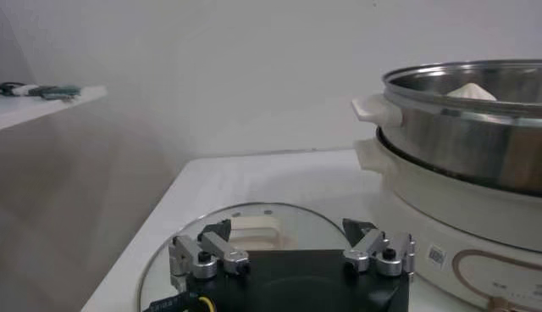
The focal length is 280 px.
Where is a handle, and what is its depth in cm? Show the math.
Pixel: (375, 110)
Edge pixels: (354, 110), (400, 110)
Size in pixels = 400 - 354 = 46 px
Physical size ≈ 5.0 cm
Depth = focal length × physical size / size in pixels = 280 × 5.0 / 46 = 30.4 cm
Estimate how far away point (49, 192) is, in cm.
76.9
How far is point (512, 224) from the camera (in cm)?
23.3
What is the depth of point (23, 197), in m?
0.78
